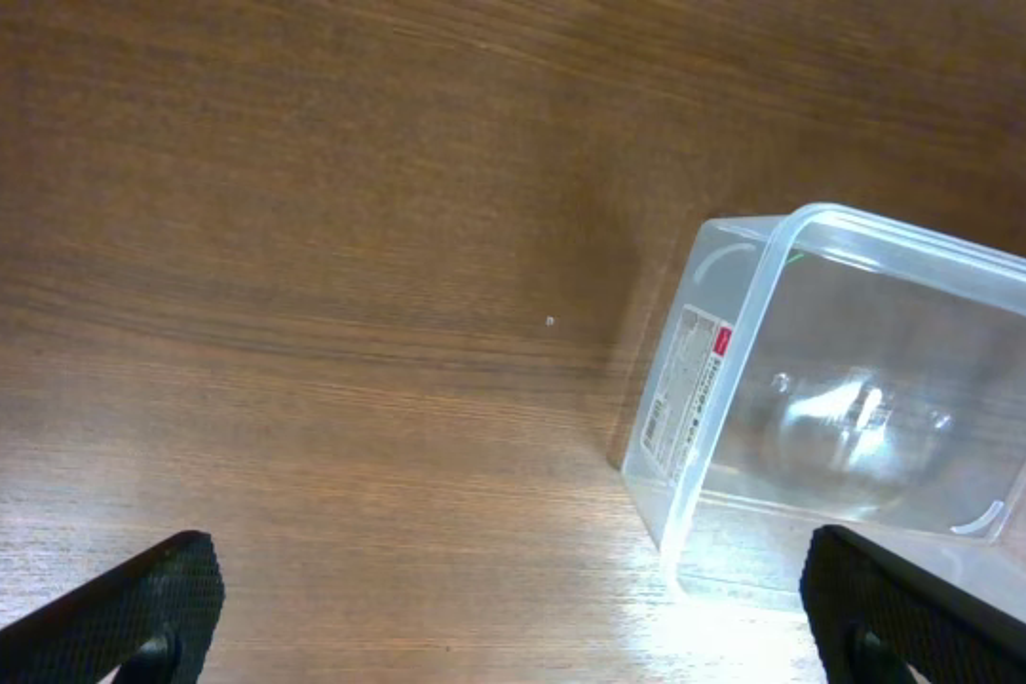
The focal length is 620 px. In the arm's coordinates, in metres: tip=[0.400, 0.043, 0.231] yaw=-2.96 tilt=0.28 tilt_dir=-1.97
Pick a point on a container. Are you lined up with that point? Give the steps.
Container: at (884, 392)
Spot straight below the gripper: (444, 305)
Error right in the picture ≈ 0.277 m
Error up in the picture ≈ -0.061 m
Picture right, in the arm's axes = (cos(yaw), sin(yaw)) = (cos(-2.96), sin(-2.96)) = (-0.984, -0.181)
Picture up, in the arm's axes = (-sin(yaw), cos(yaw)) = (0.181, -0.984)
Move = error right × picture right + error up × picture up = 0.277 × (-0.984, -0.181) + (-0.061) × (0.181, -0.984) = (-0.284, 0.010) m
Target = tip + move = (0.400, 0.043) + (-0.284, 0.010) = (0.116, 0.053) m
Distance to move = √((-0.284)² + 0.010²) = 0.284 m
Lined up (within 0.02 m)? 0.284 ≥ 0.02, so no
